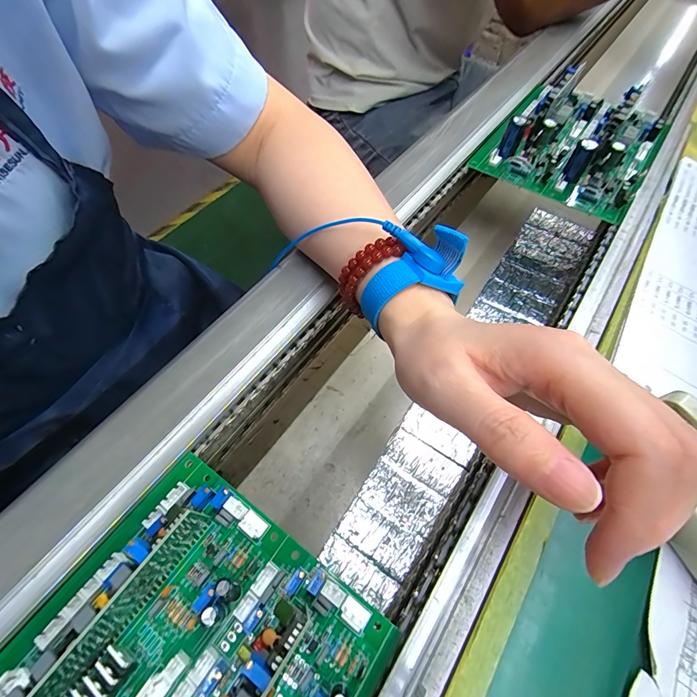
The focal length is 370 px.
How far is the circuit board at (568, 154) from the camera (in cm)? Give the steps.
Endpoints: (495, 130), (639, 186)
True size ≈ 14.4 cm
Apparent size = sqrt((639 - 495)^2 + (186 - 130)^2) = 155 px
Depth = focal length * true size / apparent size = 370 * 14.4 / 155 = 34.4 cm
